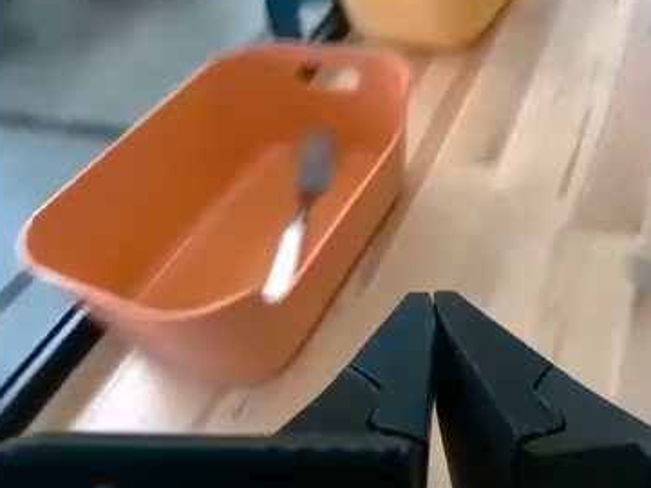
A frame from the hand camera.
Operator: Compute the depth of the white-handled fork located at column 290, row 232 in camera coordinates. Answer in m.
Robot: 0.357 m
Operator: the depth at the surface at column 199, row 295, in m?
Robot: 0.349 m
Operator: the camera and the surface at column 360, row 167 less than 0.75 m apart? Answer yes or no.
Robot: yes
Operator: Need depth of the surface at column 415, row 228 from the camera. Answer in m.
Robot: 0.347 m
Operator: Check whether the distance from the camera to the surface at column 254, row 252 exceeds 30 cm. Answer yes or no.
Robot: yes
